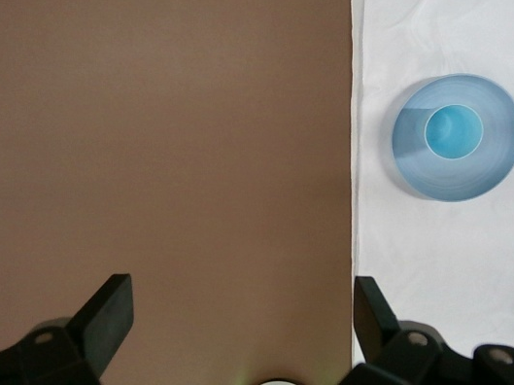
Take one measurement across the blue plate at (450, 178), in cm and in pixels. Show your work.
Actual size ≈ 19.9 cm
Edge pixels: (457, 74), (457, 200)
Size in the image = 200 - 74 = 126 px
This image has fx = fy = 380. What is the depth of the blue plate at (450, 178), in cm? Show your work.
Depth = focal length · actual size / size in the image = 380 · 19.9 / 126 = 60.0 cm
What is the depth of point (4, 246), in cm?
67.1
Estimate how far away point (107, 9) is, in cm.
59.2
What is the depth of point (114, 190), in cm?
64.2
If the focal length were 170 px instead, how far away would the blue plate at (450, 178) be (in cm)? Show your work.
Depth = focal length · actual size / size in the image = 170 · 19.9 / 126 = 26.8 cm
